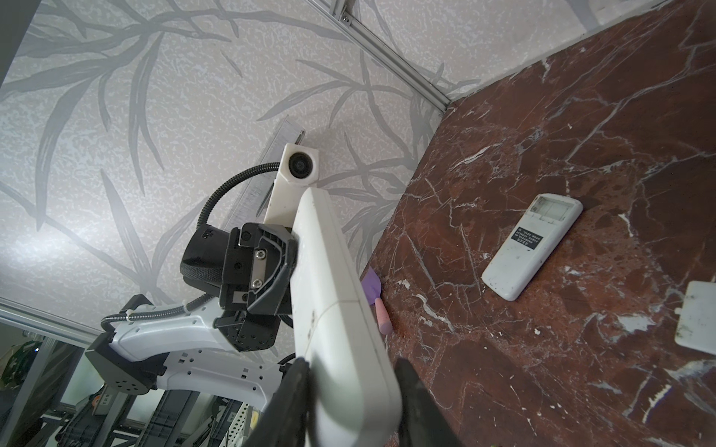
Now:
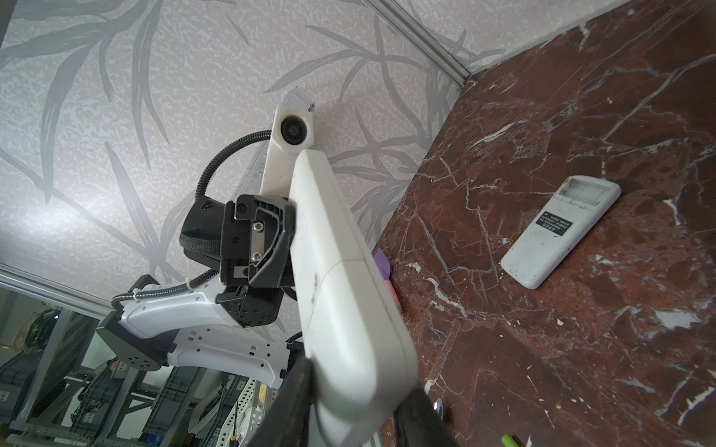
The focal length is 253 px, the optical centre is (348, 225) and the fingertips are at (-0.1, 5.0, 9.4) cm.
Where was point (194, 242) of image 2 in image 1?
[195, 270]
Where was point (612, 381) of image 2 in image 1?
[584, 386]
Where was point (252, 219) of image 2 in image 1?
[255, 247]
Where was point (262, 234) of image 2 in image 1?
[264, 261]
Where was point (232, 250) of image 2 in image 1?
[233, 275]
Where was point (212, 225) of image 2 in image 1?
[213, 253]
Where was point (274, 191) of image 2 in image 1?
[277, 219]
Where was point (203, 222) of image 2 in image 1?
[204, 250]
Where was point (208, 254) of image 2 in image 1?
[209, 281]
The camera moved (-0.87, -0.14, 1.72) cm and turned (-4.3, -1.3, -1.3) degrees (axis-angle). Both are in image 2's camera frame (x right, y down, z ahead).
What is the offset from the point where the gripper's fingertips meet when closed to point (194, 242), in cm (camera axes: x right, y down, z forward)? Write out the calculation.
Same point in image 1: (195, 270)
Lens distortion: small
With the camera's turn undone = (195, 270) rotated by (4.3, 1.3, 1.3) degrees = (203, 247)
Shift in x = 203 - 194 = 9 px, too small to triangulate
Depth by eye: about 25.3 cm
Right of the camera = (x - centre x) * depth / focal length = (194 - 348) * 25.3 / 253 = -15.4 cm
Down from the camera = (y - centre y) * depth / focal length = (242 - 225) * 25.3 / 253 = 1.7 cm
Offset = (right, down, depth) - fingertips = (-15.4, 1.7, 25.3) - (-0.1, 5.0, 9.4) = (-15.3, -3.3, 15.9) cm
Between the fingers? no
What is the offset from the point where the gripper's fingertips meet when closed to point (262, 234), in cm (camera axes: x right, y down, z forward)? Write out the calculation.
Same point in image 1: (264, 261)
Lens distortion: small
With the camera's turn undone = (264, 261) rotated by (4.3, 1.3, 1.3) degrees = (270, 240)
Shift in x = 270 - 262 = 8 px, too small to triangulate
Depth by eye: about 19.1 cm
Right of the camera = (x - centre x) * depth / focal length = (262 - 348) * 19.1 / 253 = -6.5 cm
Down from the camera = (y - centre y) * depth / focal length = (234 - 225) * 19.1 / 253 = 0.7 cm
Offset = (right, down, depth) - fingertips = (-6.5, 0.7, 19.1) - (-0.1, 5.0, 9.4) = (-6.4, -4.3, 9.7) cm
Between the fingers? no
